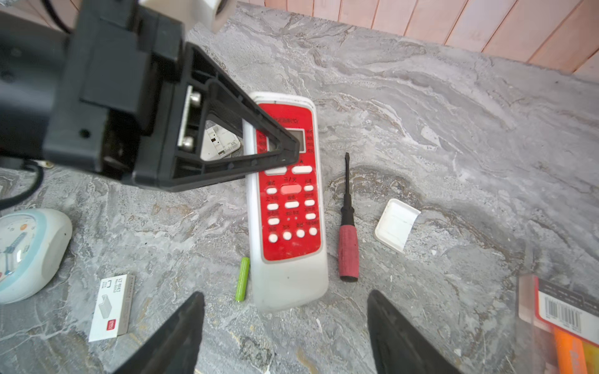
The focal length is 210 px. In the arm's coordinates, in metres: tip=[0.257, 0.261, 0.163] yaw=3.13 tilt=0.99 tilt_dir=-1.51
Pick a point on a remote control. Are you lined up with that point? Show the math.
Remote control: pixel (289, 227)
Going straight down, the gripper lands at: (289, 304)
Offset right in the image ~ 0.002 m
Offset up in the image ~ 0.041 m
Image right, in the arm's axes = (cos(yaw), sin(yaw)) = (cos(3.13), sin(3.13)) = (-1.000, 0.012)
Image up, in the arm's axes = (-sin(yaw), cos(yaw)) = (-0.012, -1.000)
Move = offset right * image right + offset up * image up = 0.002 * (-1.000, 0.012) + 0.041 * (-0.012, -1.000) = (-0.002, -0.041) m
Target = tip + move = (0.257, 0.261) + (-0.002, -0.041) = (0.255, 0.220) m
Length of the move = sqrt((-0.002)**2 + (-0.041)**2) = 0.041 m
Lined up (within 0.02 m)? 0.041 >= 0.02, so no
